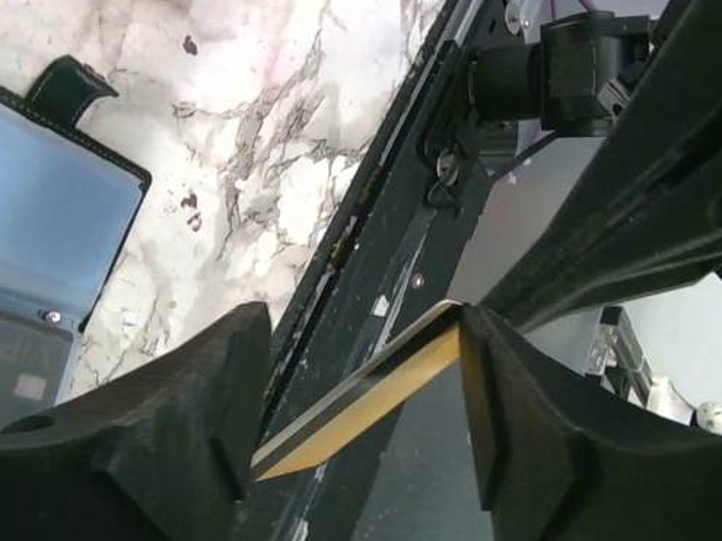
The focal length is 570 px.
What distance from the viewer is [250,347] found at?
0.424 feet

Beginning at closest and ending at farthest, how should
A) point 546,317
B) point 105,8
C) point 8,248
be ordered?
point 546,317 < point 8,248 < point 105,8

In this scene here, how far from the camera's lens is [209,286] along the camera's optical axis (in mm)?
317

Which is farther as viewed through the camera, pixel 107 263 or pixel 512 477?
pixel 107 263

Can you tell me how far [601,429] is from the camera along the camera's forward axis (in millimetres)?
70

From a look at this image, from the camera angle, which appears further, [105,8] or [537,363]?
[105,8]

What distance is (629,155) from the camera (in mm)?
136

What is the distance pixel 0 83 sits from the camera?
0.758ft

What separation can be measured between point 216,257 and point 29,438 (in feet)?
0.847

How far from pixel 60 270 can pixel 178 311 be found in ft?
0.222

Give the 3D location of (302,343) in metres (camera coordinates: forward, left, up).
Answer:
(0.381, 0.038, -0.048)

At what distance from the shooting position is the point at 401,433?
1.528 feet

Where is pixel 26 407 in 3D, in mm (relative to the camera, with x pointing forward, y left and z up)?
(232, 131, -54)

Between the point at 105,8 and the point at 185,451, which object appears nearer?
the point at 185,451

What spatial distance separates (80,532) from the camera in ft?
0.209

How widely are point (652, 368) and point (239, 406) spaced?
102.0 centimetres

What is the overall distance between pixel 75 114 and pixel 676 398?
1.036 metres

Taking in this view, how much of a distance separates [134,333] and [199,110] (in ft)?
0.388

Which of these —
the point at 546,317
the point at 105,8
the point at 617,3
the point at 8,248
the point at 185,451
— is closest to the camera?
the point at 185,451

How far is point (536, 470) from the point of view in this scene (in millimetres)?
79

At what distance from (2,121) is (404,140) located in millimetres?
276

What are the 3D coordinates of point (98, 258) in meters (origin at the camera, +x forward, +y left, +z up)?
(0.261, 0.117, 0.005)

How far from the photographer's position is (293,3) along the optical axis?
1.112 ft
